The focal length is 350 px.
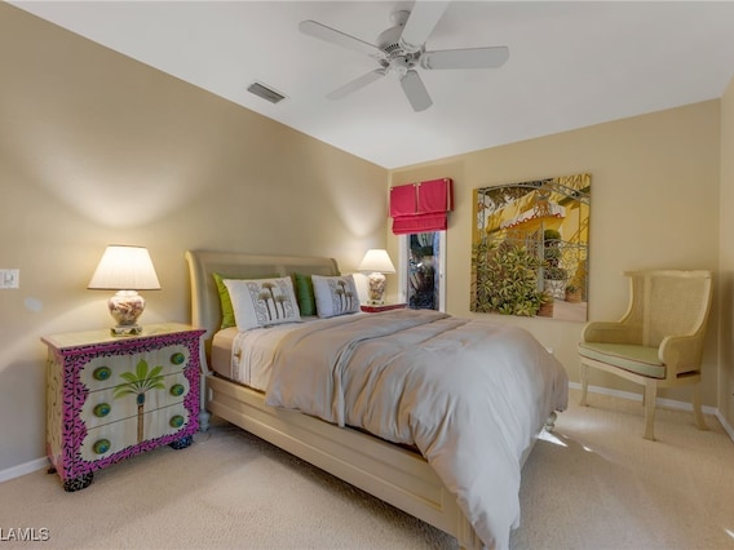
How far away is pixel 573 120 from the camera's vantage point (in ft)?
11.3

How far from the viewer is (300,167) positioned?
12.8 feet

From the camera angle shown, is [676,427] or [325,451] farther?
[676,427]

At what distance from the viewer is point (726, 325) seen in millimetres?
2739

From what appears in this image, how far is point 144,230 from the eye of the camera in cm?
269

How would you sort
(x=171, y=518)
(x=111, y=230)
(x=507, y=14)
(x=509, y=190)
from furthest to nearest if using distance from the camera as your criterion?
(x=509, y=190)
(x=111, y=230)
(x=507, y=14)
(x=171, y=518)

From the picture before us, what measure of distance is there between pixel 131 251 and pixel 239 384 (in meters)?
1.13

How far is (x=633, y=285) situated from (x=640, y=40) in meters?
2.00

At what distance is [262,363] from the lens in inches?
90.4

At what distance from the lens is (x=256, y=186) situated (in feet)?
11.4

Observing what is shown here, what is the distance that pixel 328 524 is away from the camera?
66.7 inches

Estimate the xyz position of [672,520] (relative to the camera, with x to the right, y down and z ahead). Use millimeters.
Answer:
(1491, 1200, 1696)

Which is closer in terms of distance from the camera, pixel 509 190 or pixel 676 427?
pixel 676 427

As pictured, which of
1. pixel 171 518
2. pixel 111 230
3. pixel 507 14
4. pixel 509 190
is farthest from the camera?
pixel 509 190

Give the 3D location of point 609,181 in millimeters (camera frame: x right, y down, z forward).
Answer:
(2407, -930, 3462)

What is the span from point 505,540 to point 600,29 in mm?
2839

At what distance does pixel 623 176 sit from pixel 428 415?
332 centimetres

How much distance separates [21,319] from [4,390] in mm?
410

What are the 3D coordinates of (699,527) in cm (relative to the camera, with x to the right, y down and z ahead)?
(158, 120, 165)

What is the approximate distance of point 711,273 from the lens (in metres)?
2.72

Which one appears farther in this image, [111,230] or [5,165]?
[111,230]

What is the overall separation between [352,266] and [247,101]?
7.27 ft

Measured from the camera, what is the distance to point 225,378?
2642mm
